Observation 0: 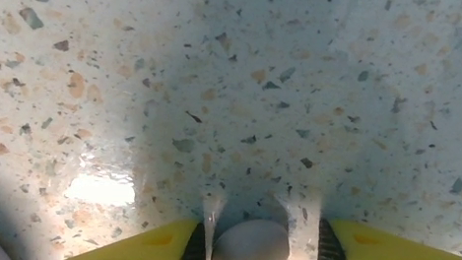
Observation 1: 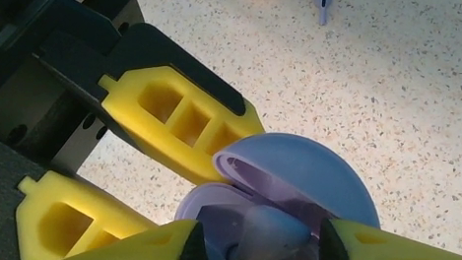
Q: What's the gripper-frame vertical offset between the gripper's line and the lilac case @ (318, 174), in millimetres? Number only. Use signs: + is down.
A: -14
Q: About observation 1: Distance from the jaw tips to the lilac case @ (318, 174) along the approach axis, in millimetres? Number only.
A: 7
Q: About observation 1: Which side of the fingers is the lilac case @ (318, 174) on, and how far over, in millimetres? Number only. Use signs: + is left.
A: -14
